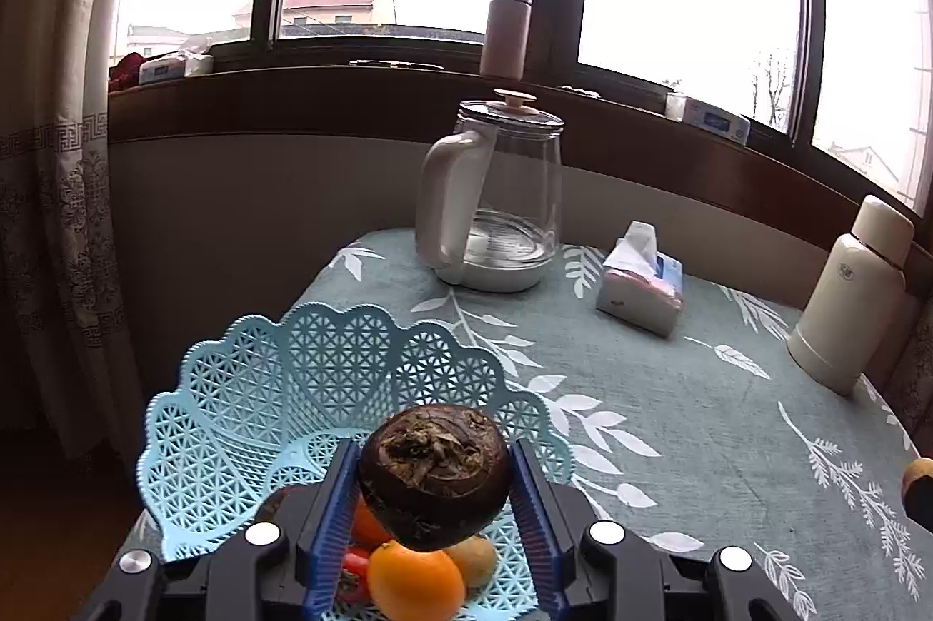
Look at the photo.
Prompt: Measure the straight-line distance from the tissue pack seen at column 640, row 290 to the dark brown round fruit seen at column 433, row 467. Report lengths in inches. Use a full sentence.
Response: The dark brown round fruit seen at column 433, row 467 lies at a distance from the tissue pack seen at column 640, row 290 of about 15.6 inches.

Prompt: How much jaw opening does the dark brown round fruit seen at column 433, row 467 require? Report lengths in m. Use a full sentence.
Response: The dark brown round fruit seen at column 433, row 467 is roughly 0.040 meters across.

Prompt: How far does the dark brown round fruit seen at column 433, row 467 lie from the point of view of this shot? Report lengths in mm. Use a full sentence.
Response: The range from the camera to the dark brown round fruit seen at column 433, row 467 is 104 millimeters.

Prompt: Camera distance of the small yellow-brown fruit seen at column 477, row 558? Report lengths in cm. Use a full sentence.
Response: From where the picture was taken, the small yellow-brown fruit seen at column 477, row 558 is about 18.1 centimeters away.

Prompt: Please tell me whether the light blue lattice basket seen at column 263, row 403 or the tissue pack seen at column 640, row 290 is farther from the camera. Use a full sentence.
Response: In terms of distance to the camera, between the light blue lattice basket seen at column 263, row 403 and the tissue pack seen at column 640, row 290 the larger belongs to the tissue pack.

